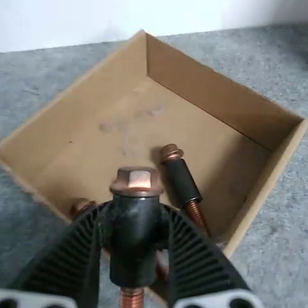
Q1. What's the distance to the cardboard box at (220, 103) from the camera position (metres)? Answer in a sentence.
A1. From where the picture was taken, the cardboard box at (220, 103) is about 0.26 metres away.

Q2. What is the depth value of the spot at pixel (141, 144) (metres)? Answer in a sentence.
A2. The spot at pixel (141, 144) has a depth from the camera of 0.26 metres.

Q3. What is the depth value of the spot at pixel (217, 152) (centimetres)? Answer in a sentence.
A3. The spot at pixel (217, 152) appears at a camera distance of 26 centimetres.

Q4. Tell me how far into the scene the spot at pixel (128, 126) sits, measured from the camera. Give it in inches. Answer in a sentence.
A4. The spot at pixel (128, 126) sits 10 inches from the camera.

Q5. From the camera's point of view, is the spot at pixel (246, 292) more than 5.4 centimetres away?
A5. Yep

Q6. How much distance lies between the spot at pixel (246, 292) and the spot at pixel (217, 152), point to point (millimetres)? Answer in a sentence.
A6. As the crow flies, the spot at pixel (246, 292) to the spot at pixel (217, 152) is 186 millimetres.

